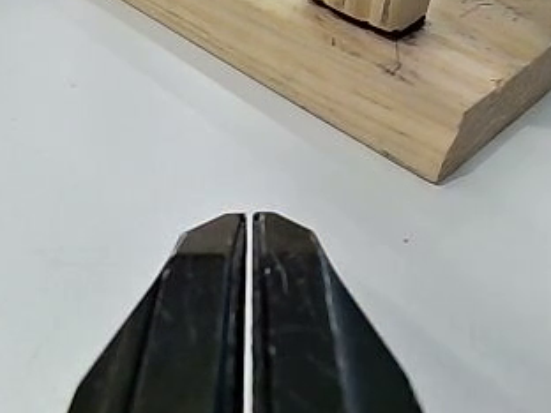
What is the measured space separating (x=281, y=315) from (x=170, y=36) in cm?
16.4

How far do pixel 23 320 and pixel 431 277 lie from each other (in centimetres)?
9.7

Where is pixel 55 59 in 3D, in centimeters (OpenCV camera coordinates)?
(-8.1, -5.4, 19.3)

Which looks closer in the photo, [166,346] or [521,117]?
[166,346]

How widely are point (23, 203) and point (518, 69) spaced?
0.463 feet

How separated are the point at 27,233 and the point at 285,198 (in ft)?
0.226

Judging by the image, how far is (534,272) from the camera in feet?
0.439

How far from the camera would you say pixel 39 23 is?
0.690 ft

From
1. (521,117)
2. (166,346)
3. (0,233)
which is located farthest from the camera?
(521,117)

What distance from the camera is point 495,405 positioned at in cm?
11.1

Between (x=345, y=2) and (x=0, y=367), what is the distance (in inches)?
5.17

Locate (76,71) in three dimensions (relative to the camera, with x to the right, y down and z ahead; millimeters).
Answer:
(-71, -48, 188)

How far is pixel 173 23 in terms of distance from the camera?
0.205 meters

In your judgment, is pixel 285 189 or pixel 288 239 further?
pixel 285 189

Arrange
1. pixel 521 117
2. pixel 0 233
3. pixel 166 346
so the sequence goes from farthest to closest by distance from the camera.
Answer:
pixel 521 117, pixel 0 233, pixel 166 346

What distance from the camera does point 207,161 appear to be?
0.520ft

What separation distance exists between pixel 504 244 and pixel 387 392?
0.091 meters

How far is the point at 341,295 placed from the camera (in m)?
0.072

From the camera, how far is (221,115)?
0.570 ft

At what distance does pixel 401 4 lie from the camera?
149 millimetres

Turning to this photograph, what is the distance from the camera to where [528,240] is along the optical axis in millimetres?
141

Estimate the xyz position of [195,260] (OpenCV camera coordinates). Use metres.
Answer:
(-0.012, 0.008, 0.077)
